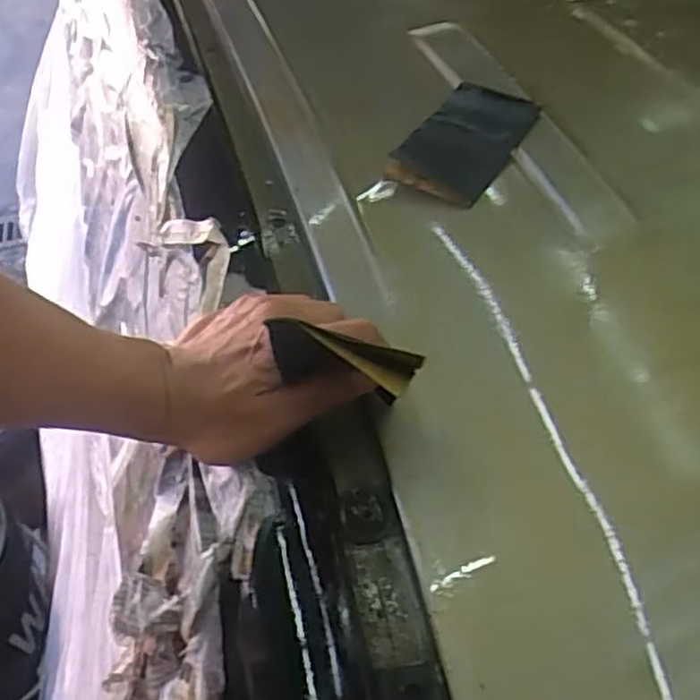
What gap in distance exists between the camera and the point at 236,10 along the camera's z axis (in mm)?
773

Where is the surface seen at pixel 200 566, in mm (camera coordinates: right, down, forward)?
(-78, 113, 371)

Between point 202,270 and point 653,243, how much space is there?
0.302 metres

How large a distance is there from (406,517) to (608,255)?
0.727 ft

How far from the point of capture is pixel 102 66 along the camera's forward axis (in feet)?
2.848

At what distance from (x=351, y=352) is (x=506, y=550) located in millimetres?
136

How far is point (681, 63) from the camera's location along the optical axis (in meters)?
0.714

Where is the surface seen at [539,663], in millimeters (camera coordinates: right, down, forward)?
(88, 146, 330)

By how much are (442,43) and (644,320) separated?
1.372 feet

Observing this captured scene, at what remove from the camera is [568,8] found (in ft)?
2.287

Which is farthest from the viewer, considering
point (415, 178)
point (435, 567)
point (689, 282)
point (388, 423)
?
point (415, 178)

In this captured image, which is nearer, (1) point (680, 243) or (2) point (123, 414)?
(2) point (123, 414)

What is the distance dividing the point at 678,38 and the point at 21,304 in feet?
2.172

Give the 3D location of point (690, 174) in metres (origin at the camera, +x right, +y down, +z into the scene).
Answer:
(0.249, -0.128, 0.520)

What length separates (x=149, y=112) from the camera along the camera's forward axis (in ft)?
2.110

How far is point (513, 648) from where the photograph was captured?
33.5cm

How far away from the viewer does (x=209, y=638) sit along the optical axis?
1.195 feet

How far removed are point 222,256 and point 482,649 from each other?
0.947 ft

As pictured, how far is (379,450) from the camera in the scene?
0.404 metres

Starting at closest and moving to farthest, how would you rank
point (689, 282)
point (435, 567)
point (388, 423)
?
point (435, 567)
point (388, 423)
point (689, 282)

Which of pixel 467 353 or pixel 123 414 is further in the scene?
pixel 467 353

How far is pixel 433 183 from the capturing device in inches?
20.11

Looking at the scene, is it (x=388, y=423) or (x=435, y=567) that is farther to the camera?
(x=388, y=423)
